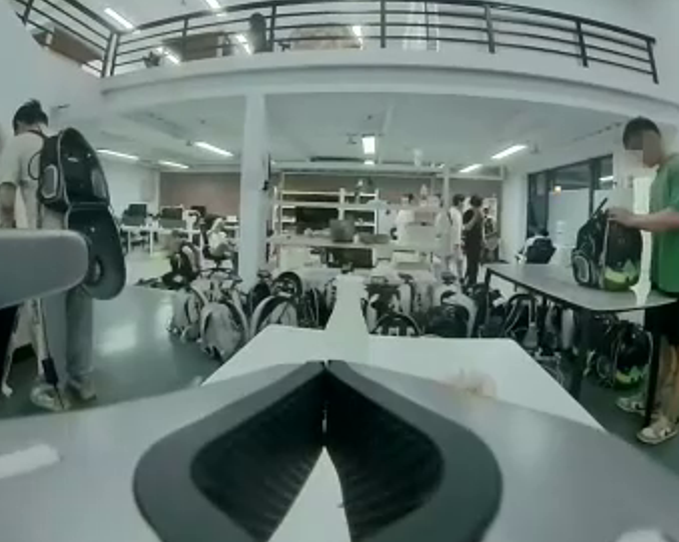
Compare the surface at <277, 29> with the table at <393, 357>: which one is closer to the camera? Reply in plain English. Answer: Of the two, the surface at <277, 29> and the table at <393, 357>, the one nearest the camera is the table at <393, 357>.
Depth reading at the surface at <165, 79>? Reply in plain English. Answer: The surface at <165, 79> sits 2.81 m from the camera.
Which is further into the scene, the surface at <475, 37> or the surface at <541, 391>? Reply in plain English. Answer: When the surface at <475, 37> and the surface at <541, 391> are compared by camera distance, the farther is the surface at <475, 37>.
